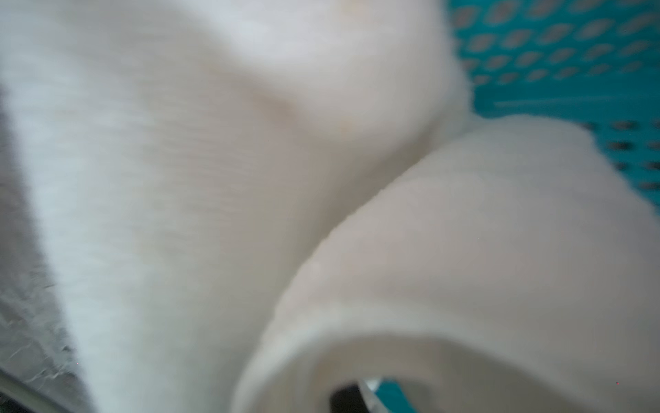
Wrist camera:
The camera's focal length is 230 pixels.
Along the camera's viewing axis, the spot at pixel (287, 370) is 0.080 meters out.
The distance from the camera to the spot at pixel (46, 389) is 0.314 meters.
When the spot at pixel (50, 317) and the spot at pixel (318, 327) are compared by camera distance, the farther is the spot at pixel (50, 317).
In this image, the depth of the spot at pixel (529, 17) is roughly 0.109 meters.
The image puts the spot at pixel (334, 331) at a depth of 0.082 meters.
